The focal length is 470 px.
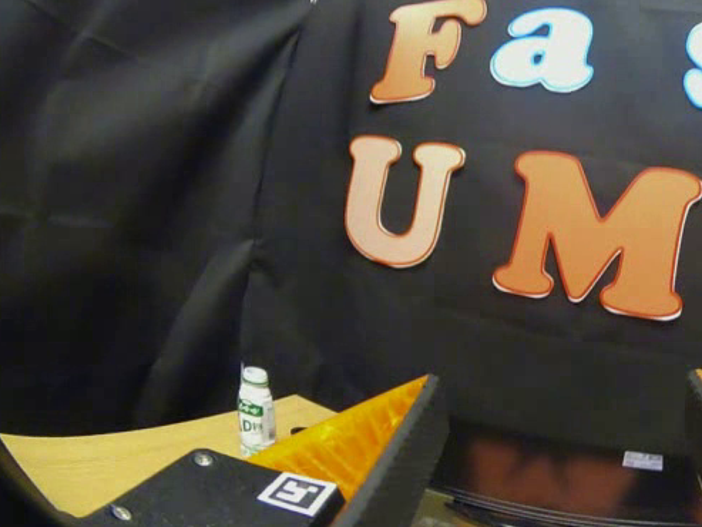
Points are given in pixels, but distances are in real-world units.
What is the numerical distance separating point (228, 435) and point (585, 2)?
118.1 centimetres

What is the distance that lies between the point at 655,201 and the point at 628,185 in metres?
0.057

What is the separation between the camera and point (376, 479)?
0.099 m

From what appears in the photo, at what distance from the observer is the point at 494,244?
31.26 inches

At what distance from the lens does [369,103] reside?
100.3 cm

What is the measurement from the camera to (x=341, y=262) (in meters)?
1.003

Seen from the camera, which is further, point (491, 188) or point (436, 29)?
point (436, 29)

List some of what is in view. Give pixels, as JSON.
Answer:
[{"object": "table", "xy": [108, 463]}]

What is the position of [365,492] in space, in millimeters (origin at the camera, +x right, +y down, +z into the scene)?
(-3, 57, 93)

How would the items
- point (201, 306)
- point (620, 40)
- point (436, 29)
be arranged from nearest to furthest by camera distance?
point (620, 40)
point (436, 29)
point (201, 306)

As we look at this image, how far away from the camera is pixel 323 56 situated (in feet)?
3.598

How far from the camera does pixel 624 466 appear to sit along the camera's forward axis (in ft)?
1.738

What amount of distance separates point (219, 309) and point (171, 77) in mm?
596

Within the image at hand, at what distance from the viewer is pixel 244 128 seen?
111.2 centimetres

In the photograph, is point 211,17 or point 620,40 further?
point 211,17

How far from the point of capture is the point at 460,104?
0.865 metres

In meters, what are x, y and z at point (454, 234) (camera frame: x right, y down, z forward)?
(0.191, -0.061, 0.842)

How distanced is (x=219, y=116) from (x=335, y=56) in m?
0.335
